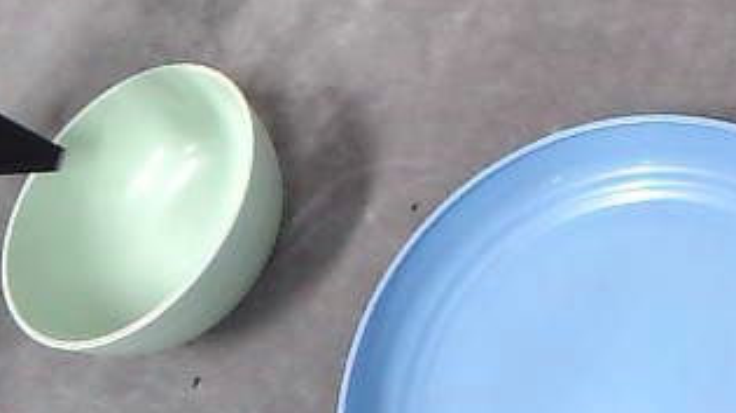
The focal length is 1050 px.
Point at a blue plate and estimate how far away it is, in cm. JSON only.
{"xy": [620, 346], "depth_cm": 36.9}
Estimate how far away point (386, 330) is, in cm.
38.7
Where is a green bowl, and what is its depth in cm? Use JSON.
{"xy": [141, 241], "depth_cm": 50.8}
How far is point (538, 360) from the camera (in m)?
0.38
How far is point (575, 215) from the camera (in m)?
0.39
